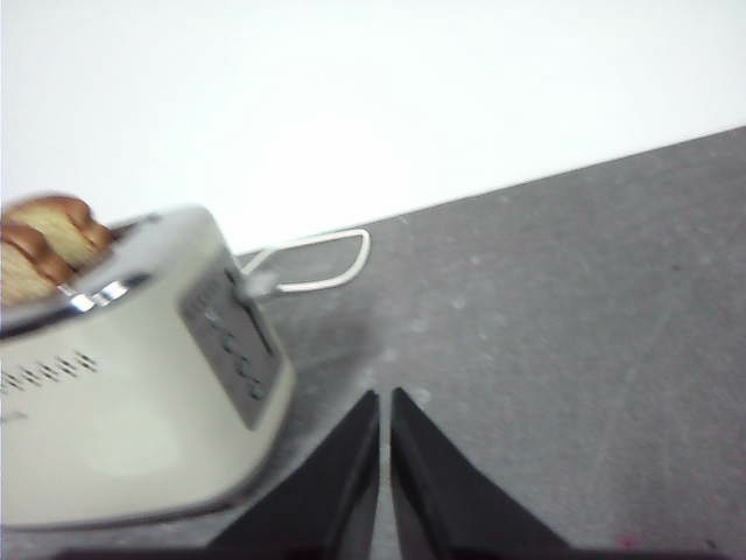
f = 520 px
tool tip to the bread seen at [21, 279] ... 11.7 inches
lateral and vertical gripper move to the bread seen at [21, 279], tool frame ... left 8.7 inches, down 1.8 inches
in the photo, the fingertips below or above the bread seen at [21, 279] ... below
